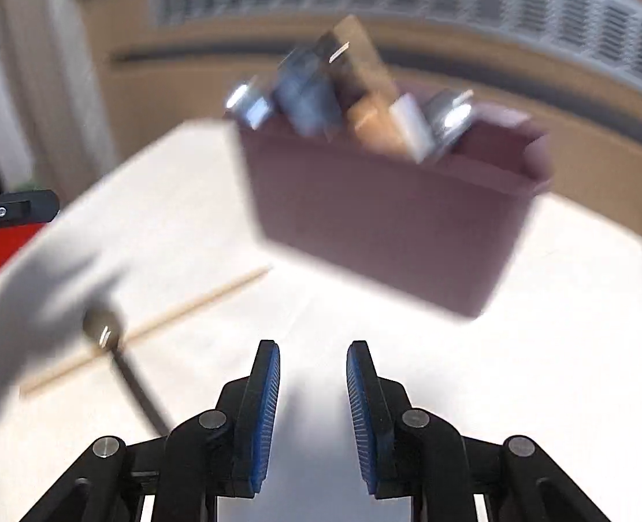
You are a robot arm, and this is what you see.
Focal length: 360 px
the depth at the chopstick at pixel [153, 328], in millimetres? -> 211 millimetres
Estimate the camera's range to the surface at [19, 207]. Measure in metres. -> 0.147 metres
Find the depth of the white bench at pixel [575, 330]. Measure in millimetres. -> 193 millimetres
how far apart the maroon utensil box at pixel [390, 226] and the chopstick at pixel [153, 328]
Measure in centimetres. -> 16.1 centimetres
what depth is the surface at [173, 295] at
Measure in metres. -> 0.231 metres
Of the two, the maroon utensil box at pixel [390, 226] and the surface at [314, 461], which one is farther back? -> the maroon utensil box at pixel [390, 226]
